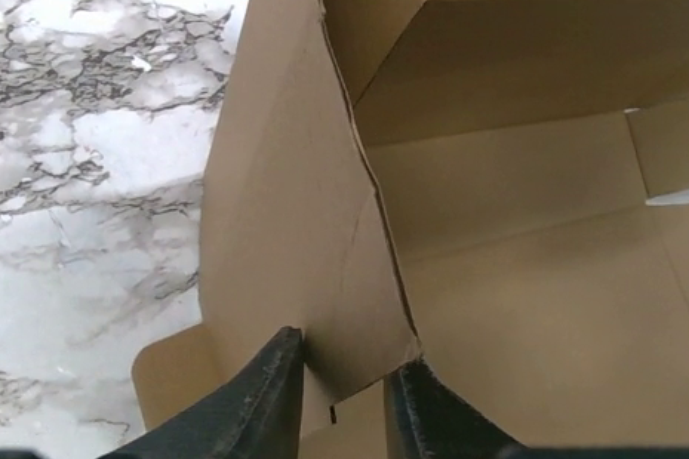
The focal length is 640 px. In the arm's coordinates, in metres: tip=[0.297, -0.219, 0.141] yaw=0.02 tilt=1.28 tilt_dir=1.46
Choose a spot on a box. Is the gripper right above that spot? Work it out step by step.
Box: pixel (289, 194)
Where the gripper would land: (342, 341)
Error right in the picture ~ -0.015 m
Error up in the picture ~ 0.033 m
Picture right, in the arm's axes = (cos(yaw), sin(yaw)) = (cos(0.02), sin(0.02)) = (1.000, 0.020)
Picture up, in the arm's axes = (-sin(yaw), cos(yaw)) = (-0.020, 1.000)
Move = error right * picture right + error up * picture up = -0.015 * (1.000, 0.020) + 0.033 * (-0.020, 1.000) = (-0.016, 0.033) m
Goal = tip + move = (0.297, -0.219) + (-0.016, 0.033) = (0.281, -0.186) m
Length of the move = sqrt((-0.016)**2 + 0.033**2) = 0.037 m
Lined up (within 0.02 m)? 0.037 >= 0.02, so no
